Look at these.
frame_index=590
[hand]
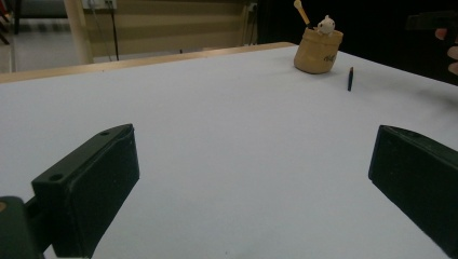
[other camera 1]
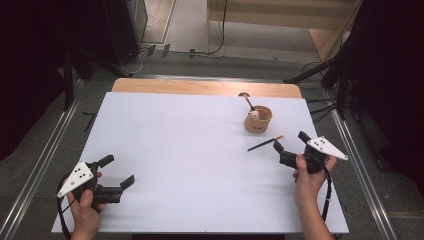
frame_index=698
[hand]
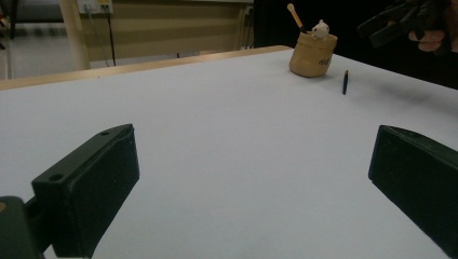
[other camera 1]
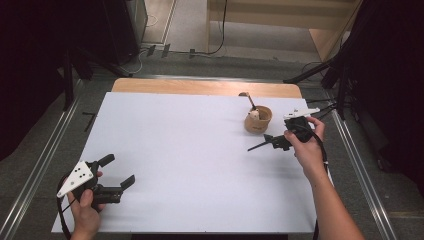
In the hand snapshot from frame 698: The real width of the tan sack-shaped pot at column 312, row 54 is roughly 3.0 inches.
